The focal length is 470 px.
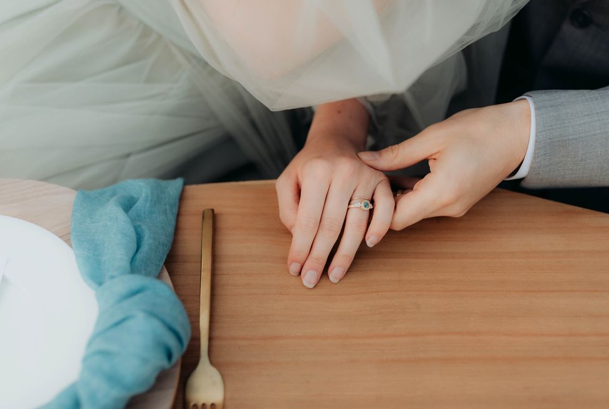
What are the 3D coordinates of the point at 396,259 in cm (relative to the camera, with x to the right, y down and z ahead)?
(10, 6, 49)

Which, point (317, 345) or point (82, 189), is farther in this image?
point (82, 189)

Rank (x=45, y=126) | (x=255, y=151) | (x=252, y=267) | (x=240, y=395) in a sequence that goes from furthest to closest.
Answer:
(x=255, y=151) > (x=45, y=126) > (x=252, y=267) > (x=240, y=395)

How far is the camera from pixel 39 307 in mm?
388

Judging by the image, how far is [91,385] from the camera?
0.32 m

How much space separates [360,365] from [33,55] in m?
0.58

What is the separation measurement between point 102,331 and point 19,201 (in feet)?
0.73

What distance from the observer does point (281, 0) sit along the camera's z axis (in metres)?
0.48

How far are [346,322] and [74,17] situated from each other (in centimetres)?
54

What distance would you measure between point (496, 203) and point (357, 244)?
187mm

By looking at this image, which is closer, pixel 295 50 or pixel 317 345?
pixel 317 345

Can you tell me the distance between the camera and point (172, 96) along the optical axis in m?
0.74

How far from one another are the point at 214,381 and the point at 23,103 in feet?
1.61

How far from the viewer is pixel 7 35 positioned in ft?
2.04

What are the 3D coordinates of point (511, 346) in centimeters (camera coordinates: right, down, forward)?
(18, 12, 42)

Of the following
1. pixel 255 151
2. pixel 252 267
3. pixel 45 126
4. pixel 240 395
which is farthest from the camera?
pixel 255 151

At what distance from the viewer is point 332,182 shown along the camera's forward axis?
20.2 inches

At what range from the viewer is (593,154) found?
524mm

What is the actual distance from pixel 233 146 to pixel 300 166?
0.38 m

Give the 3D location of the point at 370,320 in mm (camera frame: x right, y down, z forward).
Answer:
(61, 106, 435)

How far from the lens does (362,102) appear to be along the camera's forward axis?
2.44 feet

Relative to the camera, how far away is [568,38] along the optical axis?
705mm

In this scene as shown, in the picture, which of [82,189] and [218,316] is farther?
[82,189]
